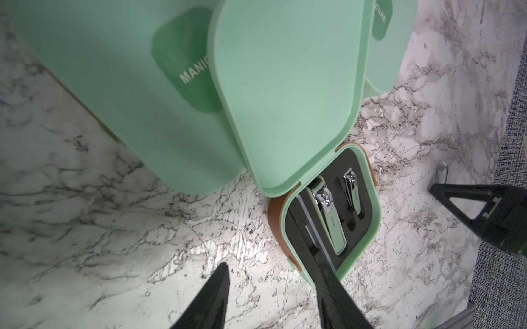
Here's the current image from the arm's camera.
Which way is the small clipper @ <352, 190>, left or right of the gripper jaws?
Right
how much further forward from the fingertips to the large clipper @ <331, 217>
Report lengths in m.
0.065 m
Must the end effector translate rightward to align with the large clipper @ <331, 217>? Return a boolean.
True
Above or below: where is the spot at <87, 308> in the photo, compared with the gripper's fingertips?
Below
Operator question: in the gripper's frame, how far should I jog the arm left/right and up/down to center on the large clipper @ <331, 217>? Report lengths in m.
Right by 0.056 m, down by 0.023 m
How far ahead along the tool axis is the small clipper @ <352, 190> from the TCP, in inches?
3.3 in
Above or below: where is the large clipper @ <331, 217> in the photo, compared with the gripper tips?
Above
